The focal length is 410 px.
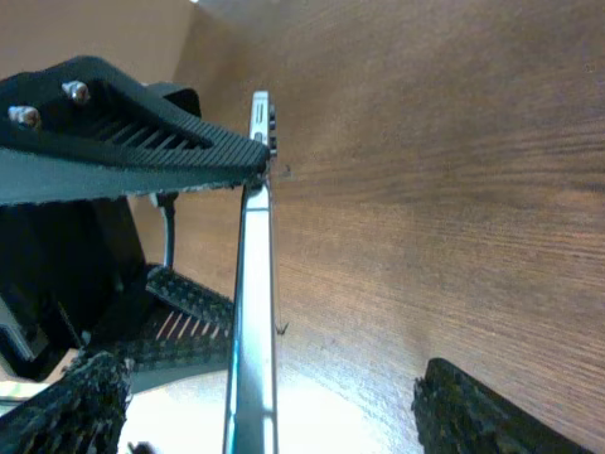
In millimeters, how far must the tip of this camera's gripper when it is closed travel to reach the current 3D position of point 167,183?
54

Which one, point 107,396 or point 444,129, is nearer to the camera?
point 107,396

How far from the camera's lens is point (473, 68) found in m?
0.260

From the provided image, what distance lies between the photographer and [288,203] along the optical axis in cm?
38.1

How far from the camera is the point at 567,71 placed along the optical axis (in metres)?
0.214

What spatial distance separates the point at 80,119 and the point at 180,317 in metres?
0.088

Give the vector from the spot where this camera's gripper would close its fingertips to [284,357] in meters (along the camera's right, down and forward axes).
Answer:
(-0.009, 0.070, 0.233)

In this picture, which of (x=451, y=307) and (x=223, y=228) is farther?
(x=223, y=228)

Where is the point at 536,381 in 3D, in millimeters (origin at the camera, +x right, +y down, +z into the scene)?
(104, 69, 189)

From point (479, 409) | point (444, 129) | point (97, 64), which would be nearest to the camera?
point (479, 409)

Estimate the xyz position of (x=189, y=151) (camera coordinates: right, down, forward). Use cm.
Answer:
(-3.0, -2.0, 10.8)

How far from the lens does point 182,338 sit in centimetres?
15.7

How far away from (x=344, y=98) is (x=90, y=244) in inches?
10.19

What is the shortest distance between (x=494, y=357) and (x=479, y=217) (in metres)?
0.073

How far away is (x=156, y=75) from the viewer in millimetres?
822

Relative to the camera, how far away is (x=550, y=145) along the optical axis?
212 millimetres

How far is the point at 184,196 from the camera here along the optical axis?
1.981ft

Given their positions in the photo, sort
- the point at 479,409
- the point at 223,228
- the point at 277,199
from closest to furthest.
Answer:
the point at 479,409, the point at 277,199, the point at 223,228

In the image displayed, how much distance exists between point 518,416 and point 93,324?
0.157 metres

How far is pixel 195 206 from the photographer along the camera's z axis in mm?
556

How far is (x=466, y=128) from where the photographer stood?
0.252 metres

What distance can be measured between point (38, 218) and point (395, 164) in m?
0.223

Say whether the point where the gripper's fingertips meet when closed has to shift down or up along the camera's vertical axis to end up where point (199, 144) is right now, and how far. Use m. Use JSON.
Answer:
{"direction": "up", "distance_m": 0.058}

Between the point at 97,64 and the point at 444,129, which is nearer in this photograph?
the point at 97,64

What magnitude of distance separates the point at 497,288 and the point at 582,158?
0.238 feet

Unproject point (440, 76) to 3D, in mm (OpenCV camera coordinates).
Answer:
(92, -101, 279)

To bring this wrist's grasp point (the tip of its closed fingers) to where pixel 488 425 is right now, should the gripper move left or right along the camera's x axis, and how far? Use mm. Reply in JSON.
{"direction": "right", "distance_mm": 37}
